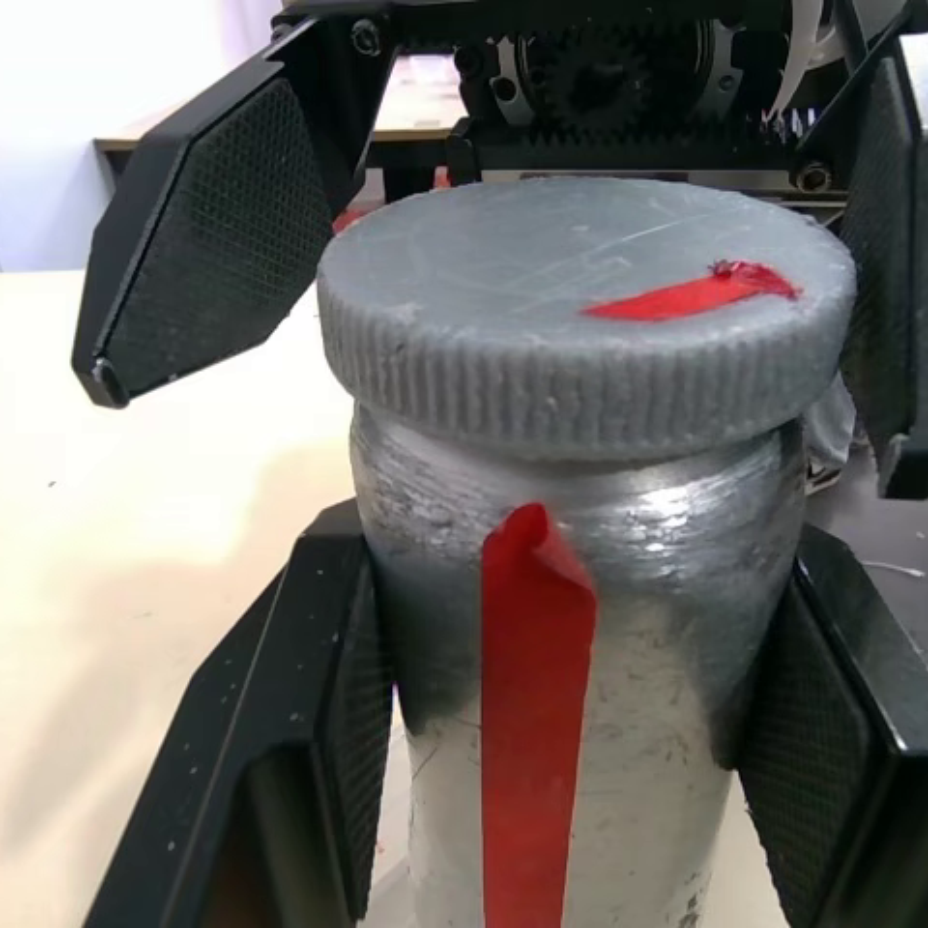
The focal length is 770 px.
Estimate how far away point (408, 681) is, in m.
0.078
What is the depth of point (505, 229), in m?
0.075
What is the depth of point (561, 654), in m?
0.065
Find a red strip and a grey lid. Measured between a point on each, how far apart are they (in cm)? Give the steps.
Red strip: at (540, 604), depth ≈ 6.3 cm
Grey lid: at (457, 290), depth ≈ 6.3 cm
Offset across the image ≈ 2.7 cm
Depth offset = 6.3 - 6.3 = 0.0 cm
Straight-line distance = √(offset across the image² + depth offset²) = √(2.7² + 0.0²) = 2.7 cm
